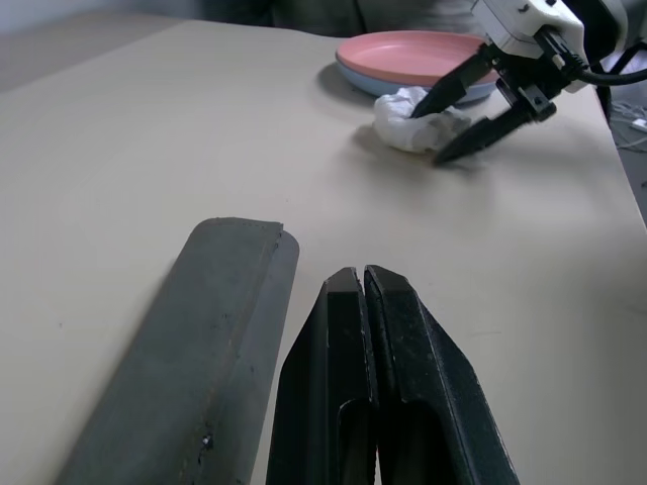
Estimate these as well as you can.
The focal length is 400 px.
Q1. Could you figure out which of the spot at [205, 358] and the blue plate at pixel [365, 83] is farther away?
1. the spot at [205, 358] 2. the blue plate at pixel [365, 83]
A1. 2

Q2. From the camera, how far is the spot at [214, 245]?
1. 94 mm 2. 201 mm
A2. 2

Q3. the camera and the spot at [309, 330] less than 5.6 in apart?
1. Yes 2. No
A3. 1

